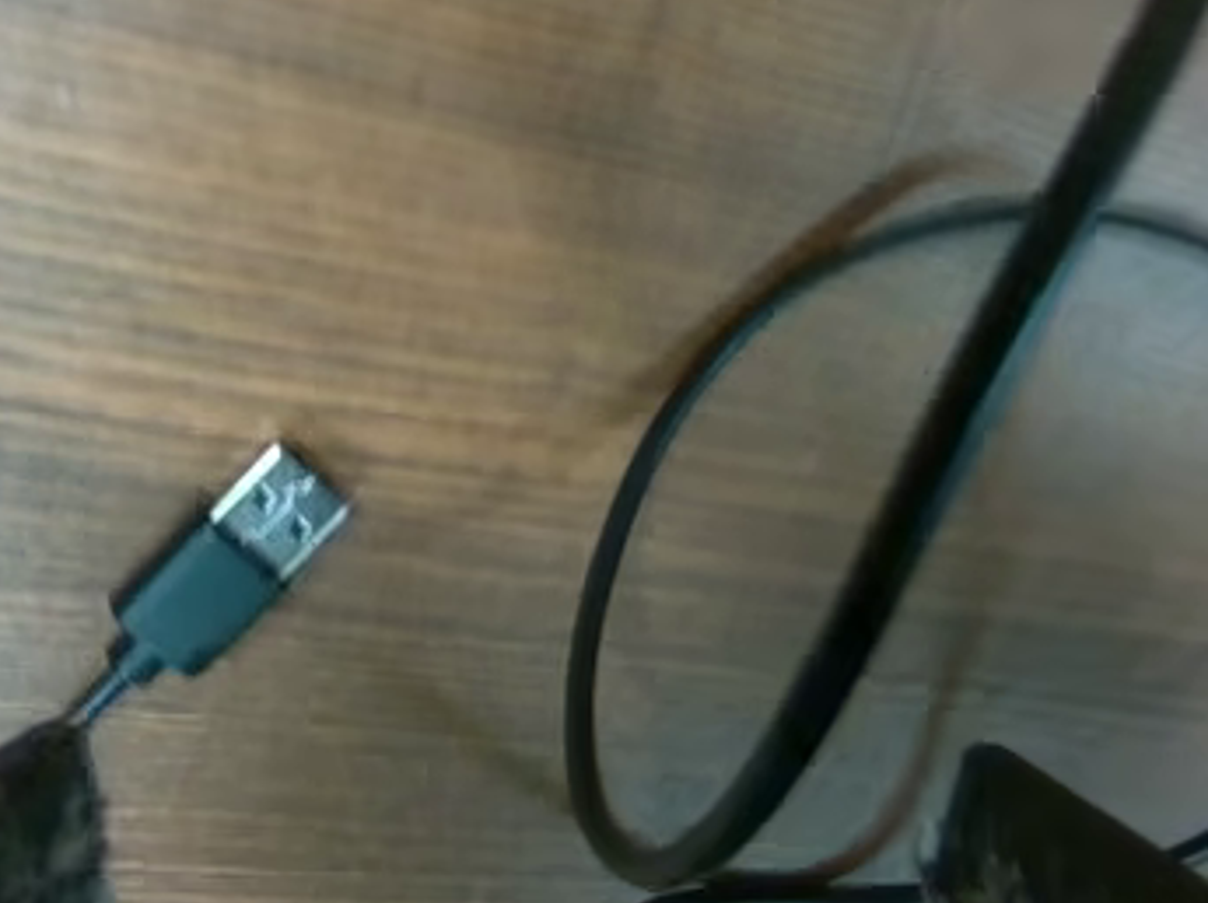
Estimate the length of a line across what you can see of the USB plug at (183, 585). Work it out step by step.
Physical span: about 1.5 cm
Edges: (154, 556), (235, 638)
Span in pixels = sqrt((235 - 154)^2 + (638 - 556)^2) = 115 px
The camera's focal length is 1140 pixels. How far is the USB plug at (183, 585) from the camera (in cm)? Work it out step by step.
Distance = focal length * physical span / span in pixels = 1140 * 1.5 / 115 = 14.9 cm
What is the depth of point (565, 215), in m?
0.144
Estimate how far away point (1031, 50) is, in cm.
15.2
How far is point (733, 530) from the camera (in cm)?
16.3
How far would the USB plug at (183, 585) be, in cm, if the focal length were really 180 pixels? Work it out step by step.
Distance = focal length * physical span / span in pixels = 180 * 1.5 / 115 = 2.3 cm
